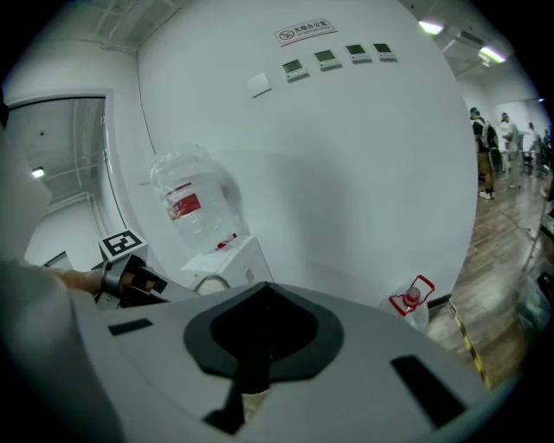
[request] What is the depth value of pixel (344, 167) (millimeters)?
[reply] 395 millimeters
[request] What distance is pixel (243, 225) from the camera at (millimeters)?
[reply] 617 millimeters
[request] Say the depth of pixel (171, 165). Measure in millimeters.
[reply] 357 millimeters
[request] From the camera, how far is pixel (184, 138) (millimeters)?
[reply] 532 millimeters
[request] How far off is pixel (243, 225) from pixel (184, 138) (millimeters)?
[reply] 557 millimeters
